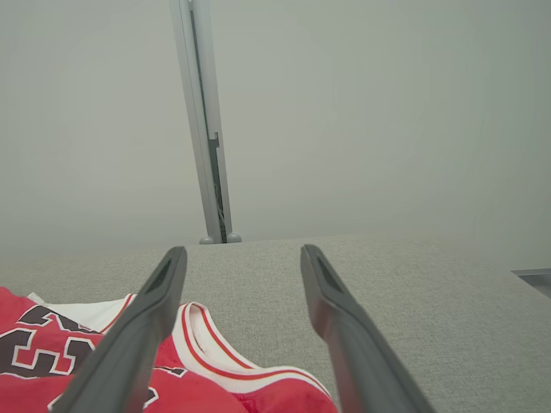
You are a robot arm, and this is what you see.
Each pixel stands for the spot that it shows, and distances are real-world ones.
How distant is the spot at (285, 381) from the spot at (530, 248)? 0.973 meters
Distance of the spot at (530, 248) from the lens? 0.843 meters
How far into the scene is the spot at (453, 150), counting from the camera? 0.723 meters
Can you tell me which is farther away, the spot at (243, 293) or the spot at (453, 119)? the spot at (453, 119)
